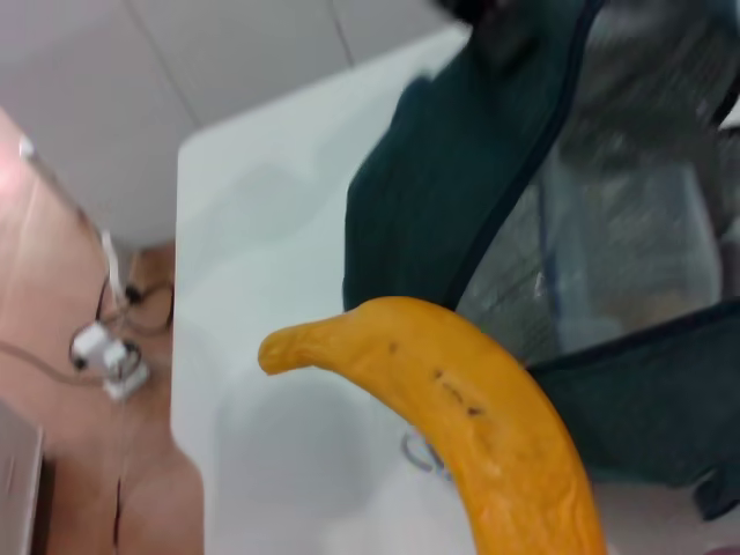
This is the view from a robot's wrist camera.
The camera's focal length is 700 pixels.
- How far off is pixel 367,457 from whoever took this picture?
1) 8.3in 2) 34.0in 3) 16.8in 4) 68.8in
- 3)
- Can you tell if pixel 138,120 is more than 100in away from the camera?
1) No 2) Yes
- 1)
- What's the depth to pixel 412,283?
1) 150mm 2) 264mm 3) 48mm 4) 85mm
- 2)
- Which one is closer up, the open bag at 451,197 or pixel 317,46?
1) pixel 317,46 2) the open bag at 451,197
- 2)
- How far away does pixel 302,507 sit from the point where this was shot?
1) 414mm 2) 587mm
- 1)
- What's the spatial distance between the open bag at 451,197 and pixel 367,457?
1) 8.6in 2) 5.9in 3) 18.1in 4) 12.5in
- 1)
